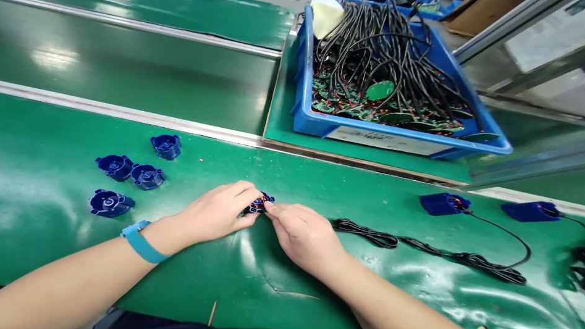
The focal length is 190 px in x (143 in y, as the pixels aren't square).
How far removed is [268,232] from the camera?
32.0 centimetres

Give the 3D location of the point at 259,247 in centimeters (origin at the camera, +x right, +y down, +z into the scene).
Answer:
(-5.0, 17.6, 30.4)

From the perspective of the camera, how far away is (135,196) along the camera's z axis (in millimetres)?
271

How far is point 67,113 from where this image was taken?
28.0cm

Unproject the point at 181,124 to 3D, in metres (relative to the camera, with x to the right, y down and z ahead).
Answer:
(-0.233, -0.119, 0.374)

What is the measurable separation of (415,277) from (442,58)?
64.8 cm

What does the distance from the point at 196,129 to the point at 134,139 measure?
0.429 ft

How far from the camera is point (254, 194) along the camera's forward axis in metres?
0.276

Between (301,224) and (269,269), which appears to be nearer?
(301,224)

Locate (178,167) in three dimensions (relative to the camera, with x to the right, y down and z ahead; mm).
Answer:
(-210, 6, 324)

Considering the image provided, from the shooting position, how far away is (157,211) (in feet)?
0.895

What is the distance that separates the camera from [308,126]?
0.394 m

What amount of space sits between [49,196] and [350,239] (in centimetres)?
52.7

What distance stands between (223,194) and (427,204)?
436 mm

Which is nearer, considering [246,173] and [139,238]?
[139,238]

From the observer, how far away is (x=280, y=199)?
37.5 cm

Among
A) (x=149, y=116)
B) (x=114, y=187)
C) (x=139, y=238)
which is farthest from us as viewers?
(x=149, y=116)

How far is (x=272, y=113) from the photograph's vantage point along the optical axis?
441mm

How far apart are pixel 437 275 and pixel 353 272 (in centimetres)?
25.9

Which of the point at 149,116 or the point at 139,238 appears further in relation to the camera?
the point at 149,116

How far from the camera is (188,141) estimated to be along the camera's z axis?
1.179 ft

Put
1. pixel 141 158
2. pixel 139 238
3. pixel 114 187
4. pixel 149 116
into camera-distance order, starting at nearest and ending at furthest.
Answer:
1. pixel 139 238
2. pixel 114 187
3. pixel 141 158
4. pixel 149 116

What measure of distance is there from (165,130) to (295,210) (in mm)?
328
